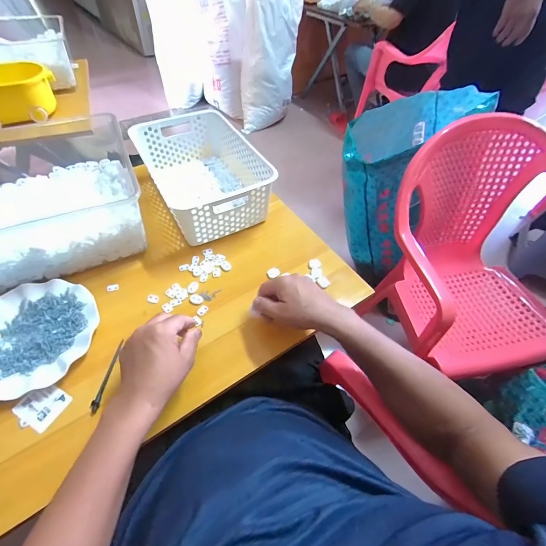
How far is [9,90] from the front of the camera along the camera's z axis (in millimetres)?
764

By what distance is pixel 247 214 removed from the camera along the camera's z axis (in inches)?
22.53

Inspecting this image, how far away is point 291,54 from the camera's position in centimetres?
160.4

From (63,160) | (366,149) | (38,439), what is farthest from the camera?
(63,160)

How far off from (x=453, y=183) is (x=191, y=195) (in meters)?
0.616

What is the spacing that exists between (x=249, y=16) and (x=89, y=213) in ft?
5.059

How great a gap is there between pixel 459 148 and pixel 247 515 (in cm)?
74.7

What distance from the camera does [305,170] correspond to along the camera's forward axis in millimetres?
1643

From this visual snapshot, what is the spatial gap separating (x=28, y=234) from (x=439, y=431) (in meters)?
0.647

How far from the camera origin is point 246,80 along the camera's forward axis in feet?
5.574

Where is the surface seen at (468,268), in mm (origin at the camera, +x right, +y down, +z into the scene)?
(545, -14, 822)

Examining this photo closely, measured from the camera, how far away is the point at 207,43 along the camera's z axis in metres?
1.678

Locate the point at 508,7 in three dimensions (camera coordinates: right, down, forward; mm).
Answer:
(622, -702, 779)

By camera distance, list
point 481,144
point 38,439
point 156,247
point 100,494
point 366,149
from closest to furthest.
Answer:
point 100,494
point 38,439
point 156,247
point 481,144
point 366,149

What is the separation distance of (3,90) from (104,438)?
0.943m

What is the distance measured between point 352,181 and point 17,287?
747 millimetres

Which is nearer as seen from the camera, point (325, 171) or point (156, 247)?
point (156, 247)

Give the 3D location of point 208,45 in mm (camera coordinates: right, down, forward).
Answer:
(-364, -1290, 1674)

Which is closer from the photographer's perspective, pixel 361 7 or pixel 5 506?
pixel 5 506

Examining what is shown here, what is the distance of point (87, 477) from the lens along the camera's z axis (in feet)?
0.912

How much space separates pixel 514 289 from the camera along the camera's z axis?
31.27 inches

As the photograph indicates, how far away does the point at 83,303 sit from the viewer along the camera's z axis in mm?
470

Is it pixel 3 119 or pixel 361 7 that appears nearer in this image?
pixel 3 119
